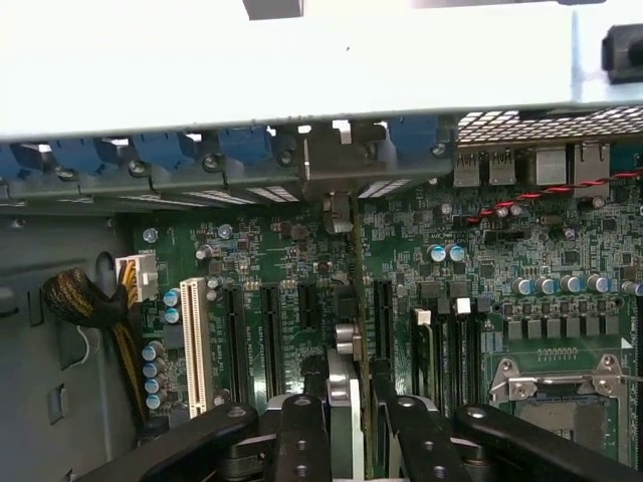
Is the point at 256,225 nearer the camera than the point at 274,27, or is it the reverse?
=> Should be the point at 274,27.
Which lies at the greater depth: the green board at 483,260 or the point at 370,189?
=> That's the green board at 483,260.
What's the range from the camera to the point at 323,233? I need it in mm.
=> Somewhere near 216 mm.
